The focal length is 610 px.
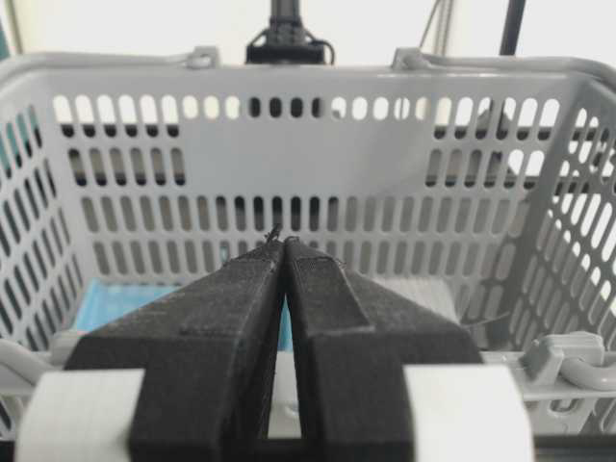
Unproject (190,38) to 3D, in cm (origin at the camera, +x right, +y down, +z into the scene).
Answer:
(-19.7, -34.7, 112.7)

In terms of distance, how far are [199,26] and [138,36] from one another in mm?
115

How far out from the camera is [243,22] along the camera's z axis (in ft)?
3.660

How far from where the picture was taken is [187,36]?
112.3cm

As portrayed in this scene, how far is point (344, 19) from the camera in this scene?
3.771ft

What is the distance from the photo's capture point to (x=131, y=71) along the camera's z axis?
0.407m

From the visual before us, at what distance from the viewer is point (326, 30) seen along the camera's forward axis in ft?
3.801

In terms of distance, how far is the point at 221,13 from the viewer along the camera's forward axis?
110.4cm

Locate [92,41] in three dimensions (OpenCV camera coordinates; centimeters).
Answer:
(-37.5, -34.1, 112.4)

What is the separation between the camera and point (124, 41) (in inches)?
44.28

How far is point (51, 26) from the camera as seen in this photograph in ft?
3.624

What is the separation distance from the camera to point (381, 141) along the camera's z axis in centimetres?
43.7

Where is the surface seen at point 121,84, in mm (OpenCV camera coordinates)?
(-118, -96, 412)
